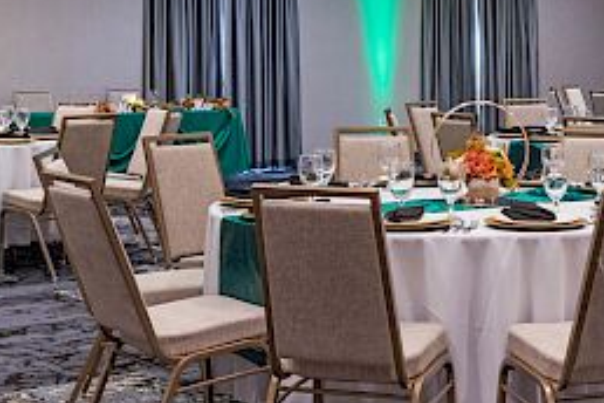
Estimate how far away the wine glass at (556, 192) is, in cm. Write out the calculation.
Edge pixels: (550, 169), (555, 215)
Physical size ≈ 16.7 cm
Size in pixels = sqrt((555 - 550)^2 + (215 - 169)^2) = 46 px
Focal length ≈ 1440 px
Distance = focal length * physical size / size in pixels = 1440 * 16.7 / 46 = 522.8 cm
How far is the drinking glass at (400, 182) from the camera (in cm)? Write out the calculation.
Edge pixels: (401, 159), (400, 201)
Physical size ≈ 15.5 cm
Size in pixels = sqrt((401 - 400)^2 + (201 - 159)^2) = 42 px
Distance = focal length * physical size / size in pixels = 1440 * 15.5 / 42 = 531.4 cm
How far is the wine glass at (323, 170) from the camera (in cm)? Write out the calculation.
Edge pixels: (323, 150), (327, 185)
Physical size ≈ 13.0 cm
Size in pixels = sqrt((327 - 323)^2 + (185 - 150)^2) = 35 px
Distance = focal length * physical size / size in pixels = 1440 * 13.0 / 35 = 534.9 cm
